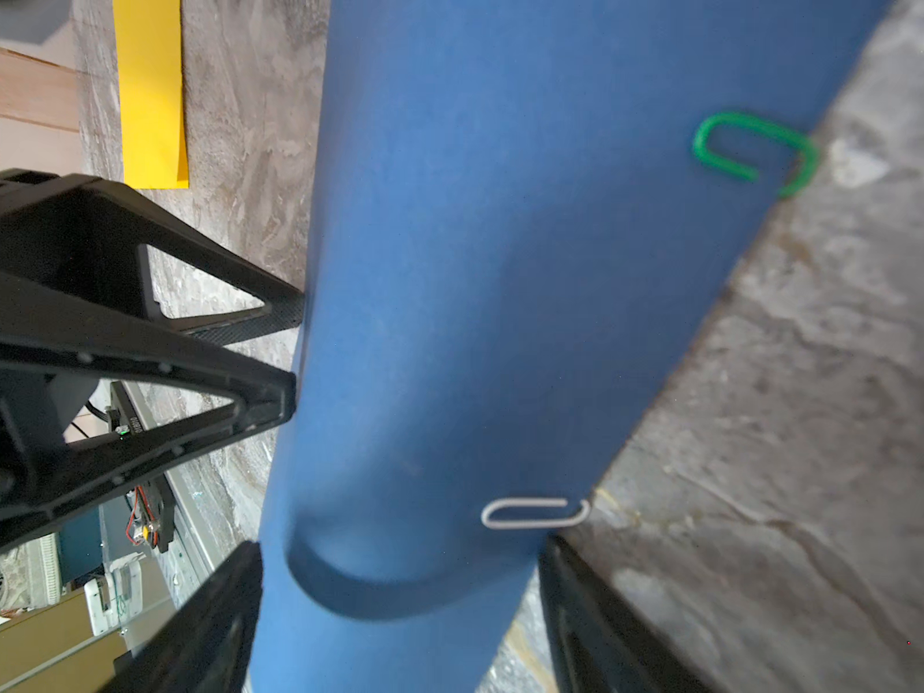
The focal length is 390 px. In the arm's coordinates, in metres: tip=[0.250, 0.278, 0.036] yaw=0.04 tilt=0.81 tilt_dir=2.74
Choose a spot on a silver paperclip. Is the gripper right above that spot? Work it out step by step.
Silver paperclip: at (535, 515)
Spot straight below the gripper: (470, 514)
Error right in the image ~ 0.021 m
Error up in the image ~ 0.011 m
Image right, in the arm's axes = (cos(yaw), sin(yaw)) = (cos(0.04), sin(0.04)) = (0.999, 0.040)
Image up, in the arm's axes = (-sin(yaw), cos(yaw)) = (-0.040, 0.999)
Move = error right * image right + error up * image up = 0.021 * (0.999, 0.040) + 0.011 * (-0.040, 0.999) = (0.021, 0.012) m
New position = tip + move = (0.250, 0.278) + (0.021, 0.012) = (0.271, 0.290) m
Distance to move = sqrt(0.021**2 + 0.012**2) = 0.024 m
Lined up (within 0.02 m)? 0.024 >= 0.02, so no
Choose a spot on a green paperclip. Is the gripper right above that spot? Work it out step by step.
Green paperclip: at (753, 150)
Spot straight below the gripper: (470, 514)
Error right in the image ~ 0.054 m
Error up in the image ~ 0.083 m
Image right, in the arm's axes = (cos(yaw), sin(yaw)) = (cos(0.04), sin(0.04)) = (0.999, 0.040)
Image up, in the arm's axes = (-sin(yaw), cos(yaw)) = (-0.040, 0.999)
Move = error right * image right + error up * image up = 0.054 * (0.999, 0.040) + 0.083 * (-0.040, 0.999) = (0.051, 0.085) m
New position = tip + move = (0.250, 0.278) + (0.051, 0.085) = (0.301, 0.363) m
Distance to move = sqrt(0.051**2 + 0.085**2) = 0.099 m
Lined up (within 0.02 m)? 0.099 >= 0.02, so no
